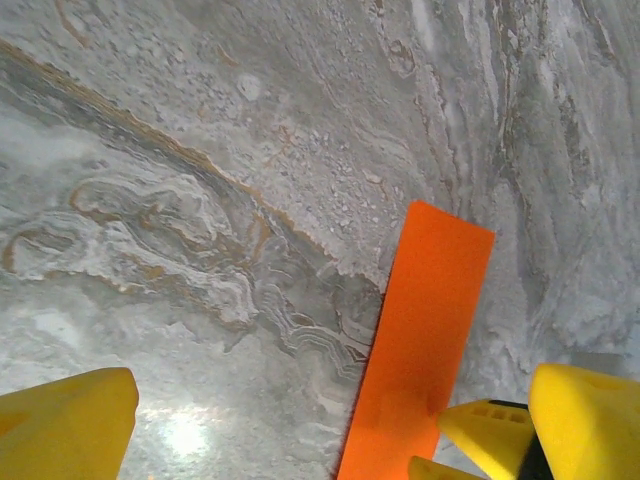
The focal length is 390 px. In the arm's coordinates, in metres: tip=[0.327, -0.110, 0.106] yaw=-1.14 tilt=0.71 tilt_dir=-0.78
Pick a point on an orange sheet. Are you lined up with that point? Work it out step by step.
Orange sheet: at (443, 252)
Spot straight below the gripper: (191, 288)
Error right in the image ≈ 0.173 m
Error up in the image ≈ -0.012 m (measured in the arm's xy plane; from this camera angle, the point appears above the landing spot)
Image right, in the arm's axes = (cos(yaw), sin(yaw)) = (cos(-1.14), sin(-1.14)) = (0.418, -0.909)
Image up, in the arm's axes = (-sin(yaw), cos(yaw)) = (0.909, 0.418)
Move = error right · image right + error up · image up = 0.173 · (0.418, -0.909) + (-0.012) · (0.909, 0.418) = (0.061, -0.162) m
New position = tip + move = (0.327, -0.110) + (0.061, -0.162) = (0.388, -0.272) m
Distance to move = √(0.061² + (-0.162)²) = 0.173 m
Lined up (within 0.02 m)? 0.173 ≥ 0.02, so no
